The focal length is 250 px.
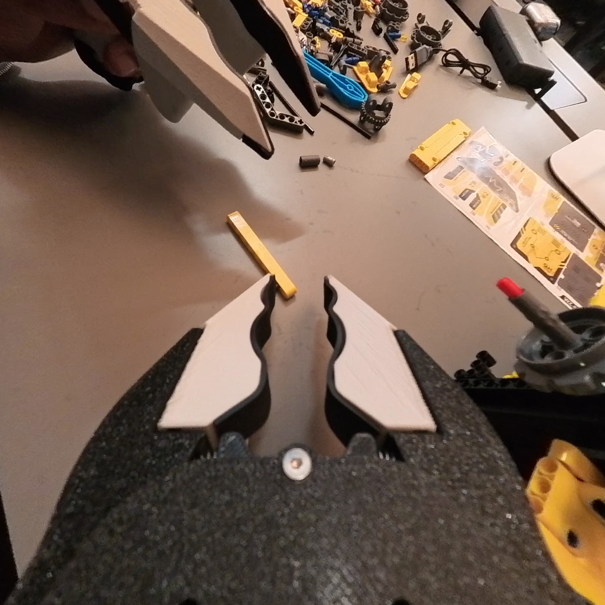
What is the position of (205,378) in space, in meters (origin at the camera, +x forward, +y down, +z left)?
(0.075, 0.022, 0.029)

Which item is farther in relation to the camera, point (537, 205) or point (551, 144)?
point (551, 144)

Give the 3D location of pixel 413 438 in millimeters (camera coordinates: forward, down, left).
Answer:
(60, 32, -27)

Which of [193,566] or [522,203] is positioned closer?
[193,566]

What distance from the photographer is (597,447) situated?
96 millimetres

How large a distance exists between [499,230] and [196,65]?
0.263 meters

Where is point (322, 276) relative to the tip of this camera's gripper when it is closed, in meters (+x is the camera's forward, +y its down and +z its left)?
(0.028, -0.004, -0.014)

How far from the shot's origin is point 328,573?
3.9 cm

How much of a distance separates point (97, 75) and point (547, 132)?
0.474 meters

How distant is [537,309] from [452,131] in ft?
0.823

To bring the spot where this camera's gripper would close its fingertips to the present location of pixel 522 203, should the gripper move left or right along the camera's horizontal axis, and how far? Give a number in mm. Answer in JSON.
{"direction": "right", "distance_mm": 223}

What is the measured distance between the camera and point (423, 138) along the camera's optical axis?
25.7 cm

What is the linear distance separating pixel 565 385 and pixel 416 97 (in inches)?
12.57

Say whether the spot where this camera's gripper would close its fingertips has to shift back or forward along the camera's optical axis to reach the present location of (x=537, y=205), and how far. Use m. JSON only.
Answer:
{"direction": "forward", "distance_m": 0.107}

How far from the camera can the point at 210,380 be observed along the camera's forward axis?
0.245 ft

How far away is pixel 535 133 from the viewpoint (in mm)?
305

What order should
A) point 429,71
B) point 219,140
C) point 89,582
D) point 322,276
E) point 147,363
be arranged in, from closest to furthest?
point 89,582 → point 147,363 → point 322,276 → point 219,140 → point 429,71

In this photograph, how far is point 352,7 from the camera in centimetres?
29.2

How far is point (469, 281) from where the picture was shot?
20.8cm

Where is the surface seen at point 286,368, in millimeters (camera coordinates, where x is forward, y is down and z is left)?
(154, 40, 9)

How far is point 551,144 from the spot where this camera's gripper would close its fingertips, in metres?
0.376

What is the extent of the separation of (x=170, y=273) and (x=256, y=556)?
0.152 m

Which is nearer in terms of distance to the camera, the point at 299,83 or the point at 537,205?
the point at 299,83

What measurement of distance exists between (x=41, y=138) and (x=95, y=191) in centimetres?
5.4

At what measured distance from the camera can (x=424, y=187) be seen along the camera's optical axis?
234mm

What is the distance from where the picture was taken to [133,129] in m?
0.187

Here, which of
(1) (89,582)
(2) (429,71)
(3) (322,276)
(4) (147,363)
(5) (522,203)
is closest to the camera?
(1) (89,582)
